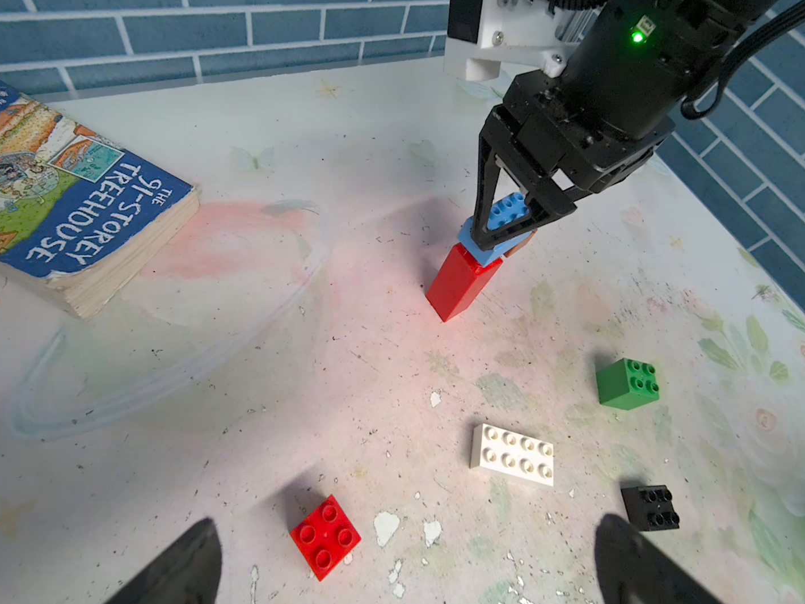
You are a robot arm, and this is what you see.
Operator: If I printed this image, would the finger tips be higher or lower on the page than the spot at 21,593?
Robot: Higher.
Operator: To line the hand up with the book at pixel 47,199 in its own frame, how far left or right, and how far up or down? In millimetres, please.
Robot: 270 millimetres left, 25 millimetres up.
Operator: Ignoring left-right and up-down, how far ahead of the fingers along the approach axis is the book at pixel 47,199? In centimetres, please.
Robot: ~22.7 centimetres.
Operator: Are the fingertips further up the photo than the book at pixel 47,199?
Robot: No.
